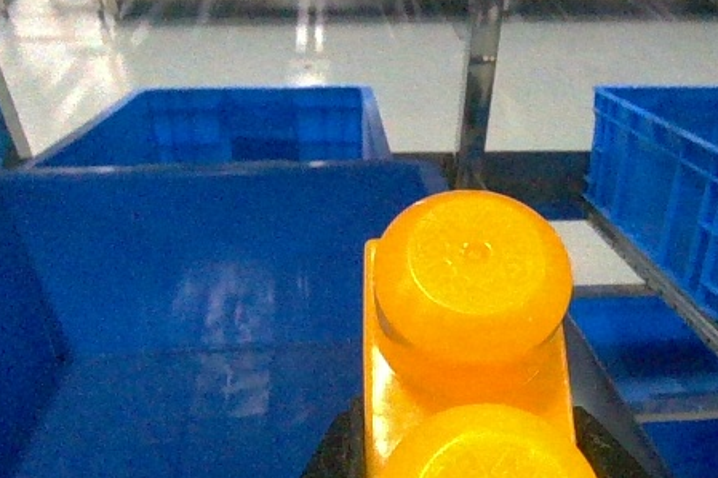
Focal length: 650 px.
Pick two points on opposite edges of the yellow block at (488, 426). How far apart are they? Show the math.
Real span ≈ 2.6 cm
Opposite edges: (366, 426), (571, 426)
Apparent span = 571 - 366 = 205 px
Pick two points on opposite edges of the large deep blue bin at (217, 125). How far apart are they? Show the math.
Real span ≈ 32.9 cm
Opposite edges: (79, 129), (381, 121)
Apparent span = √((381 - 79)² + (129 - 121)²) = 302 px
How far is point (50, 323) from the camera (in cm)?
53.5
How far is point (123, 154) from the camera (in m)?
0.786
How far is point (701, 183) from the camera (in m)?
0.668
